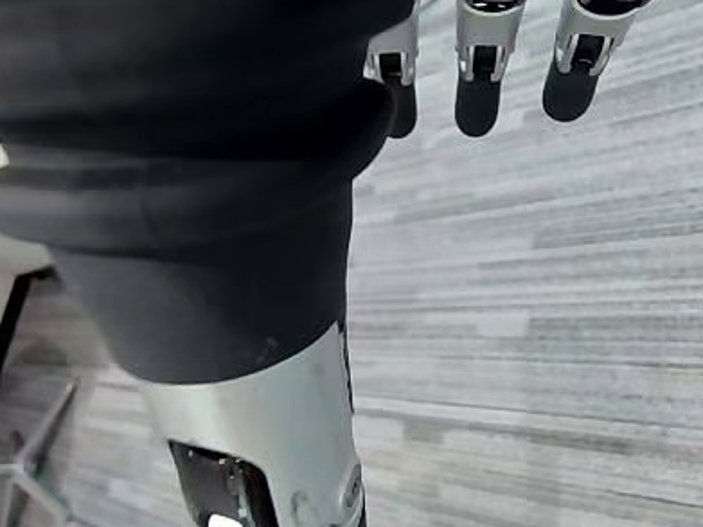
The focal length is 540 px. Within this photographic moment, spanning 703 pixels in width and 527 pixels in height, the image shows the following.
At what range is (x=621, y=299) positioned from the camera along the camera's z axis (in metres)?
0.624

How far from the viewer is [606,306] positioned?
2.077 feet

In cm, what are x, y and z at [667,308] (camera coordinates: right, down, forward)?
(36.0, 5.1, 58.8)

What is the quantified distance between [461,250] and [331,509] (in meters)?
0.741

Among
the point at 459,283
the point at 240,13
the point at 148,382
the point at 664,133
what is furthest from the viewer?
the point at 459,283

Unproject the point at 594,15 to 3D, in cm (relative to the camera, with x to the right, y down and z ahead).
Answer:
(5.5, -5.7, 11.6)

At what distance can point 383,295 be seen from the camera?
0.873 meters

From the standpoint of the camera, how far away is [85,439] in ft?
4.506

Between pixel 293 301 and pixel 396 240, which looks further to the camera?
pixel 396 240

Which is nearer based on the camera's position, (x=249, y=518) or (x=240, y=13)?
(x=240, y=13)

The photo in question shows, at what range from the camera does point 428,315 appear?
2.636 ft

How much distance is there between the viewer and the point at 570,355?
64.8 centimetres

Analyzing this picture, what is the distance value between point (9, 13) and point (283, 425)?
5.1 centimetres

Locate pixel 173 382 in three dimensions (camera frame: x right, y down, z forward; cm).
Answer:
(-2.0, 1.3, 6.4)

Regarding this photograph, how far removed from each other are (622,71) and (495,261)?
1.024ft

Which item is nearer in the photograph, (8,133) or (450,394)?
(8,133)

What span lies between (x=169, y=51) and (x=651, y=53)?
2.615 ft

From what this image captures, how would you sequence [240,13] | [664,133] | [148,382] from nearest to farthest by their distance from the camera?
[240,13], [148,382], [664,133]

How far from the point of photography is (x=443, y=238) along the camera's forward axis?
0.824 meters

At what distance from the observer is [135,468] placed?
3.924 feet

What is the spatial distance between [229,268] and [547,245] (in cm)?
70.3

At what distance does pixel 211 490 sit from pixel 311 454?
0.013m

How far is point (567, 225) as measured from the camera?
27.22 inches
